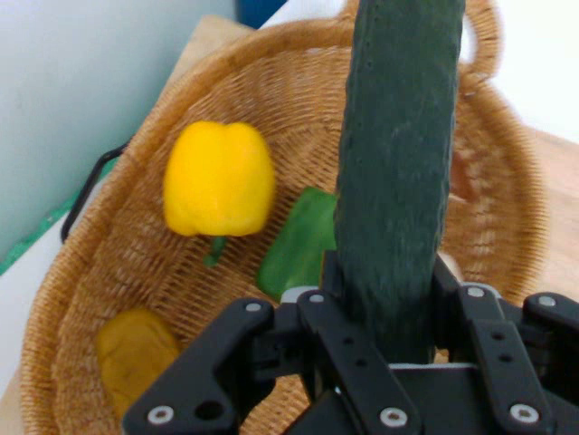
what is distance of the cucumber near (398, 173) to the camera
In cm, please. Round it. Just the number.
15
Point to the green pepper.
(298, 242)
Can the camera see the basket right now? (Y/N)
Y
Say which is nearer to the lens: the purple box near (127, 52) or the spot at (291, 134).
purple box not found
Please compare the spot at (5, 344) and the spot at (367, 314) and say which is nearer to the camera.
spot at (367, 314)
